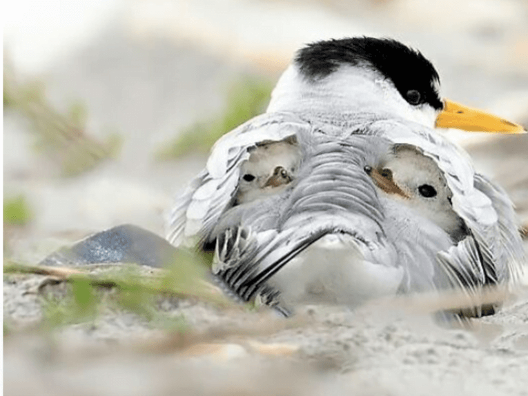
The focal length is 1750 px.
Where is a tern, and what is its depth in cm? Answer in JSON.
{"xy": [350, 186], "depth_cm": 49.4}
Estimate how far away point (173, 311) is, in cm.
44.7
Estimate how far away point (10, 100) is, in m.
0.533
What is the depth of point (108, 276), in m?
0.453
